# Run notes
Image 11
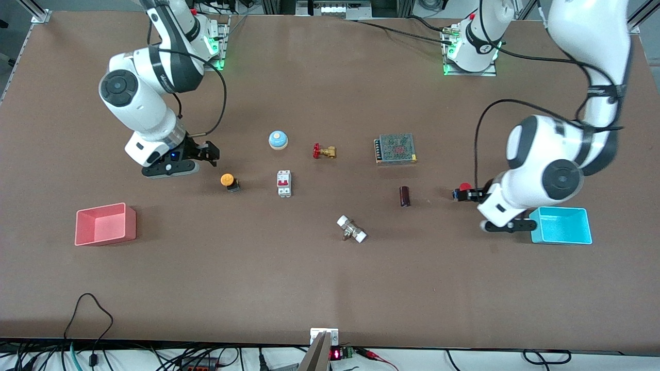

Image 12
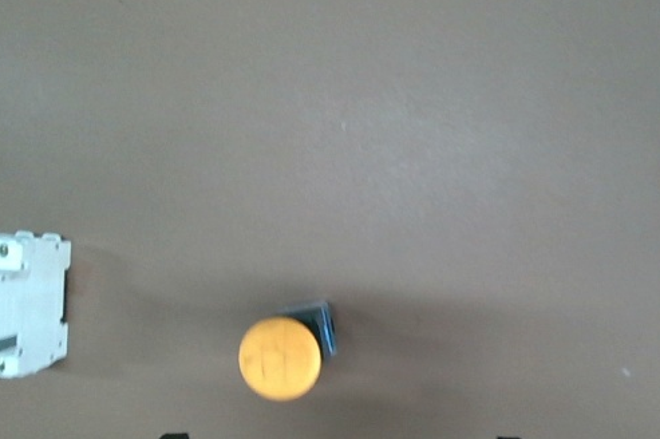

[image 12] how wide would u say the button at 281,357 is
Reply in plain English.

About 0.040m, judging by the image.

